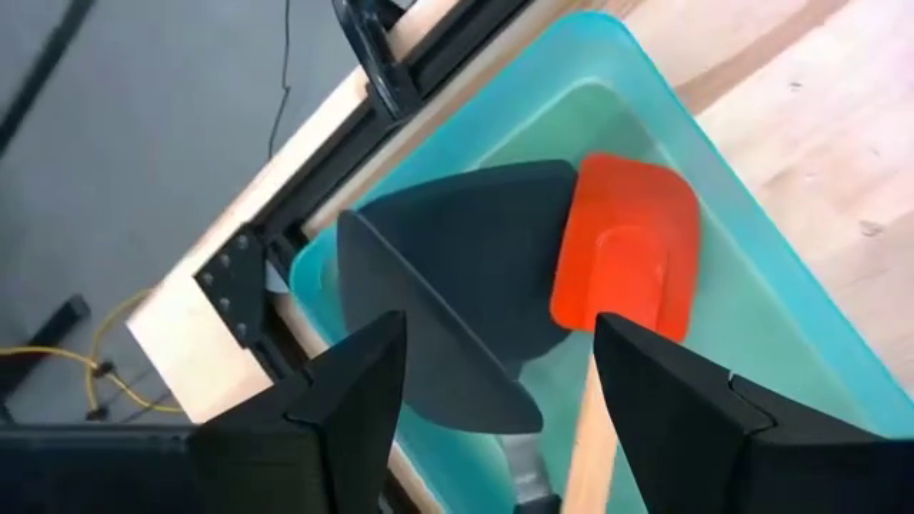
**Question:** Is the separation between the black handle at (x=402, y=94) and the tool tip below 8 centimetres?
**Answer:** No

